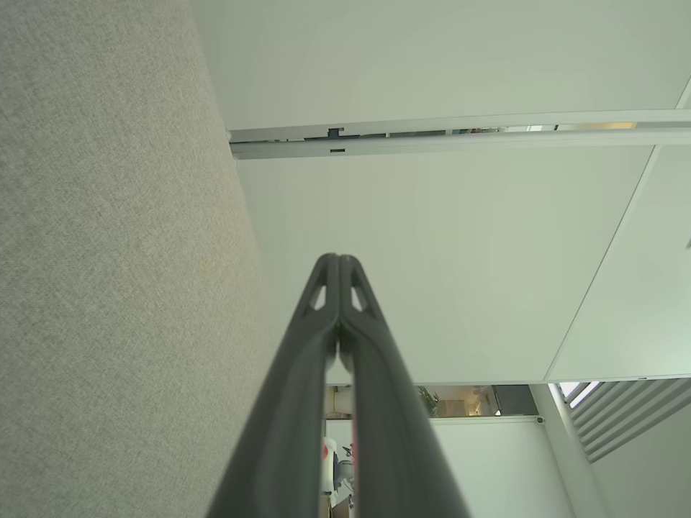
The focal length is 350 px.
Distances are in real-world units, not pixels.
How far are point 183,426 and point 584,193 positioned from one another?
36.46 inches

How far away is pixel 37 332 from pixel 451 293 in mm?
1015

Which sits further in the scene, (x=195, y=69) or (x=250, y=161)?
(x=250, y=161)

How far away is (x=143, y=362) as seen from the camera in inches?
9.15

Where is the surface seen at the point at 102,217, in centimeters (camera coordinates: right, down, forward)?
(-13.9, -2.4, 19.1)

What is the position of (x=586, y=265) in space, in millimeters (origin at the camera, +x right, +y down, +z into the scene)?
(639, 16, 955)

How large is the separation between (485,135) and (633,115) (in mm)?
285

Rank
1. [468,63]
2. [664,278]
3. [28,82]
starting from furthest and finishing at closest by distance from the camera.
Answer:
[664,278], [468,63], [28,82]

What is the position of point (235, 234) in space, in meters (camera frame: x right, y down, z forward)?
(-0.131, -0.030, 0.410)

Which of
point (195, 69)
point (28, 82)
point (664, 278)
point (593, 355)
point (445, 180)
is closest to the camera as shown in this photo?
point (28, 82)

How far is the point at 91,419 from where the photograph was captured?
189 mm

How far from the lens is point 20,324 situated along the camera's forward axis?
14.6cm

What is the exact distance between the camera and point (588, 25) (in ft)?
2.076

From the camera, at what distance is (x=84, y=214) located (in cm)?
17.7

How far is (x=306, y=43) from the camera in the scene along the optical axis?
0.672 m

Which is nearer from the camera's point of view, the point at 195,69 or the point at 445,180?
the point at 195,69

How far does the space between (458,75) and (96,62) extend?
2.293 ft

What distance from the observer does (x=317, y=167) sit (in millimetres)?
846

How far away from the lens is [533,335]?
1135 millimetres

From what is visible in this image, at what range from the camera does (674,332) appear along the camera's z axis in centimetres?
106.6

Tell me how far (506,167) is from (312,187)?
1.491 feet

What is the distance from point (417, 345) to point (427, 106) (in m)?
0.771

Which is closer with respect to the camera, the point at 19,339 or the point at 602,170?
the point at 19,339
